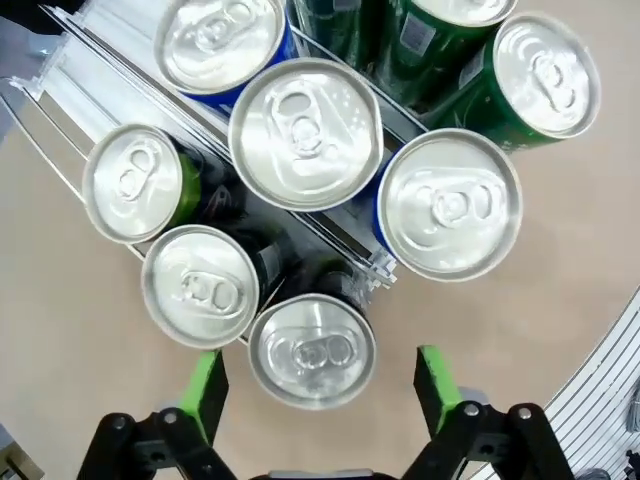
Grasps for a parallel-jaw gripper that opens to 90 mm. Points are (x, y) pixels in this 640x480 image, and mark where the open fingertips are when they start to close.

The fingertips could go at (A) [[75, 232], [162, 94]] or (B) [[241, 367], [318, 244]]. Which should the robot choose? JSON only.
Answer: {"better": "B", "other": "slips"}

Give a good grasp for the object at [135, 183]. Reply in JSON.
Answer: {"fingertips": [[188, 349], [301, 218]]}

